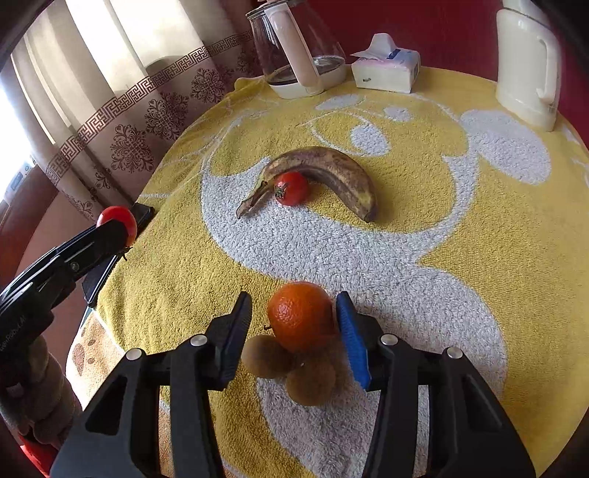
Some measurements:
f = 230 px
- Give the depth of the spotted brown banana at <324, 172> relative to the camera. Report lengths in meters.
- ~0.174 m.
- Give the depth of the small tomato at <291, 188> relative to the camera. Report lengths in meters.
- ~0.178 m.
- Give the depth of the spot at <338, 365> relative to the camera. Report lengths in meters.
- ~0.113 m.
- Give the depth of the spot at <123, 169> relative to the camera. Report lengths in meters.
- ~0.415 m.
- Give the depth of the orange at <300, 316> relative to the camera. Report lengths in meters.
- ~0.106 m.
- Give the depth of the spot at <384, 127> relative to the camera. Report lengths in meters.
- ~0.208 m.
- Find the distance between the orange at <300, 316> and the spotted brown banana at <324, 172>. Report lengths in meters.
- ~0.116 m.
